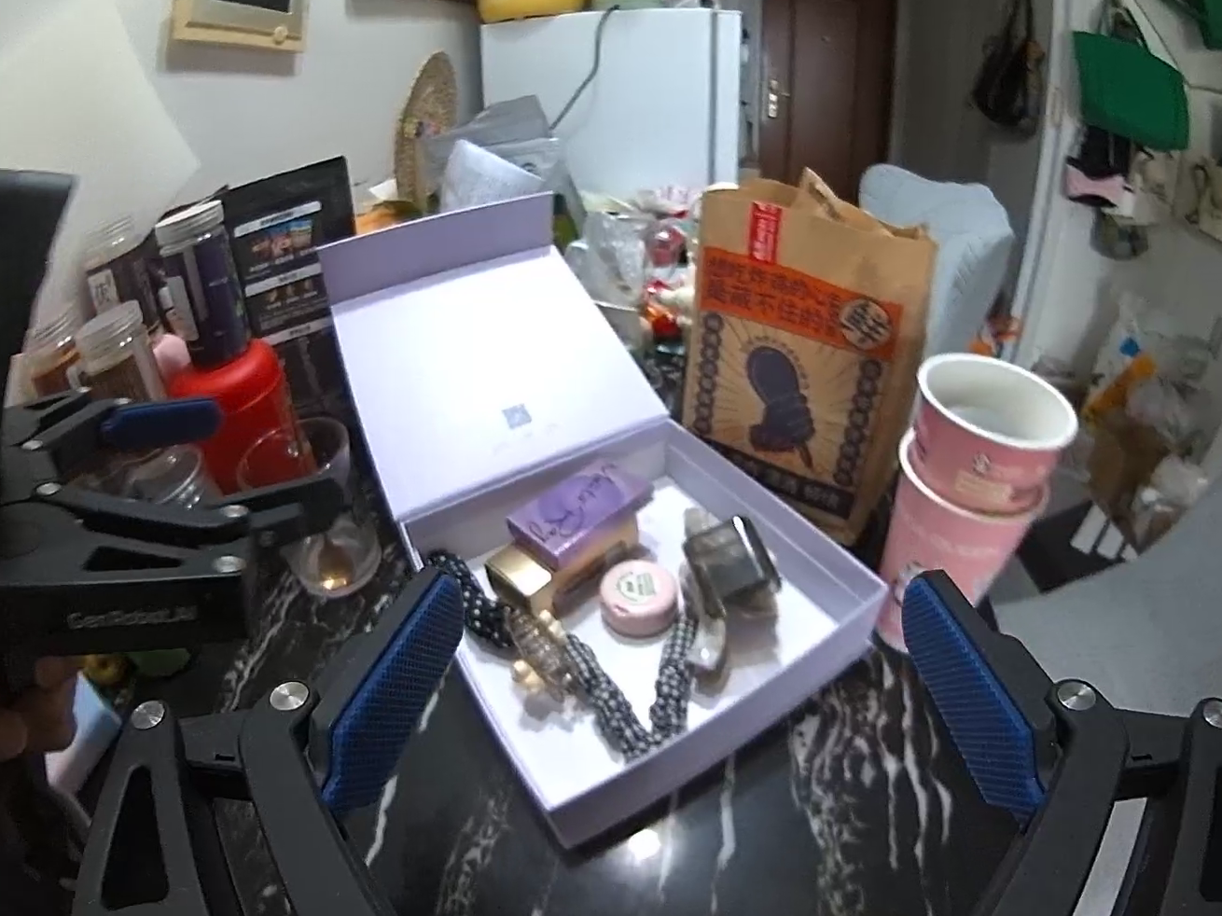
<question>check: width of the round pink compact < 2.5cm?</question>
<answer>no</answer>
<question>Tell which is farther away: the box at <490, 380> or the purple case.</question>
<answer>box</answer>
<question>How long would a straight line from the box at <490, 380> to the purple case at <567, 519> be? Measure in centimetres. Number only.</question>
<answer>13.8</answer>
